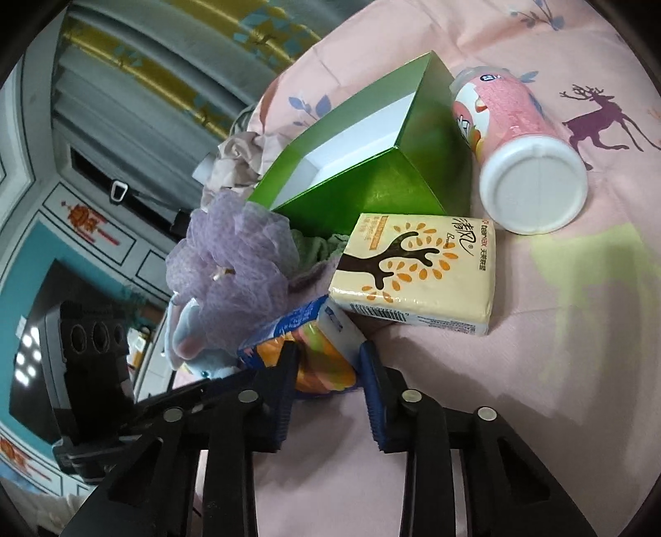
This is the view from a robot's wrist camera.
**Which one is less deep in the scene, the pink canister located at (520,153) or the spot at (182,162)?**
the pink canister located at (520,153)

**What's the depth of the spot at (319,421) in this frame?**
about 13.6 cm

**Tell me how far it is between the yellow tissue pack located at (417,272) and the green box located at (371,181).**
about 5.0 cm

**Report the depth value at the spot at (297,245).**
about 17.1 cm

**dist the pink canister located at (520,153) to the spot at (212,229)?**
about 17.8 cm

